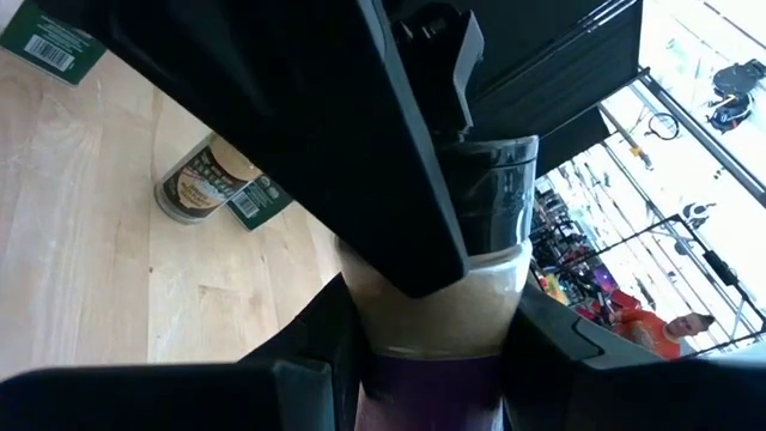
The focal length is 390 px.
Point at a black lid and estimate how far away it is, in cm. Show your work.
Location: (487, 167)
Endpoints: (487, 140), (498, 250)
Span in pixels = √((498 − 487)² + (250 − 140)²) = 111 px
Physical span ≈ 2.0 cm
Distance = focal length × physical span ÷ span in pixels = 390 × 2.0 ÷ 111 = 7.0 cm
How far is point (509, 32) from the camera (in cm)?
131.3
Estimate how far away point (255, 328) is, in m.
0.39
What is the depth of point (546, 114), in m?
1.65
